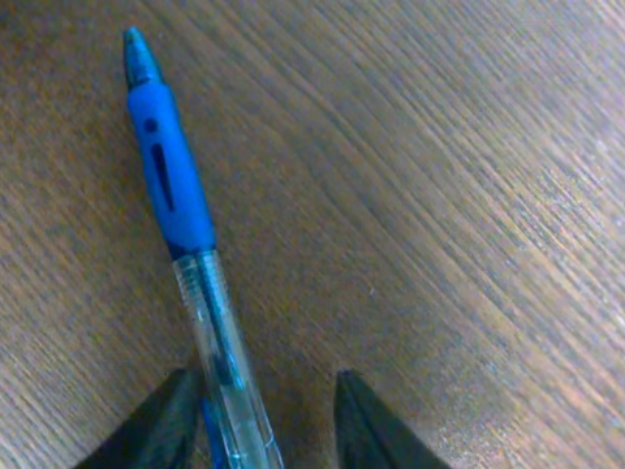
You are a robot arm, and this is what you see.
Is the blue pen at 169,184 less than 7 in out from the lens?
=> yes
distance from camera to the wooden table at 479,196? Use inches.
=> 4.8
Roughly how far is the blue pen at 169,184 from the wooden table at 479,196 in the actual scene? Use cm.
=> 8.3
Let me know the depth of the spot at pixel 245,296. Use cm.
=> 10.3
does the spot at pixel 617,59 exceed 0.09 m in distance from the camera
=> yes
